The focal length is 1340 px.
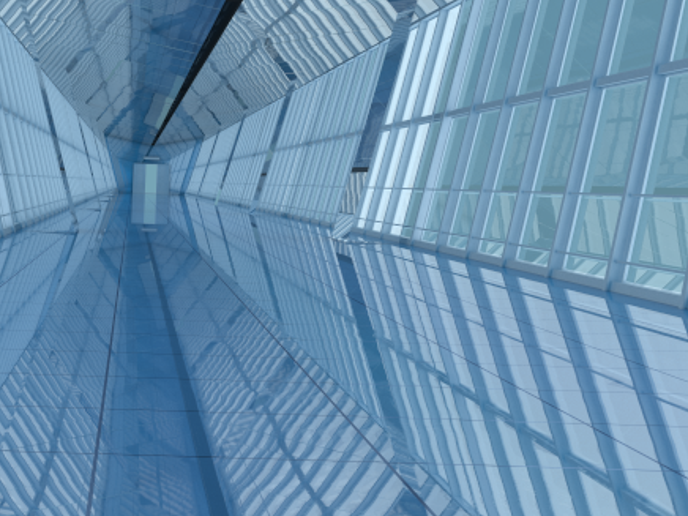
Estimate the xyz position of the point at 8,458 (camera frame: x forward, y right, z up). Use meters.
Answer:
(4.95, -1.14, -0.65)

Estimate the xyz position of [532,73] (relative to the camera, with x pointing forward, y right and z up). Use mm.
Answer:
(35568, 4878, 4547)

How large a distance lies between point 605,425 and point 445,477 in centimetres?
148

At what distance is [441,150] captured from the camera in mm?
24888

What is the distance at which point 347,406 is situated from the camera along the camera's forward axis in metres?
6.48

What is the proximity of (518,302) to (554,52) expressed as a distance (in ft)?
22.5

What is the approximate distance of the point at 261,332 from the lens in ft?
30.8

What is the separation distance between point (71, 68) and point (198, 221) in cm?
1033

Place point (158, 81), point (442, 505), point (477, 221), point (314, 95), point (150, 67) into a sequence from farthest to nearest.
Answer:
point (314, 95) > point (158, 81) > point (150, 67) > point (477, 221) > point (442, 505)

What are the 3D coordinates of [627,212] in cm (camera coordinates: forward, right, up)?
(1501, 292, 52)

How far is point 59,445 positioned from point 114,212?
36.7 meters

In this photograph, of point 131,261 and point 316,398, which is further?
point 131,261

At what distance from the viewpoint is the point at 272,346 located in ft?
28.3

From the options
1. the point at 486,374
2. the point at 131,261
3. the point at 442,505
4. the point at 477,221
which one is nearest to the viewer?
the point at 442,505

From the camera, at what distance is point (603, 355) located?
8981 millimetres

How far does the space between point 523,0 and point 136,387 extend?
3271 cm

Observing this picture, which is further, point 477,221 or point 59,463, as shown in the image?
point 477,221

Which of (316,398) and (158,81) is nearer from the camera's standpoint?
(316,398)

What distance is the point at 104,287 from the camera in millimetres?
12471

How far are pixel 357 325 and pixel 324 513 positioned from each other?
5.69m

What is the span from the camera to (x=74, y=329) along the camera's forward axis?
29.7 feet

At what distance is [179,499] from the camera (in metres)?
4.50

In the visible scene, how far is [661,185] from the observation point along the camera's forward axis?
31.9 m
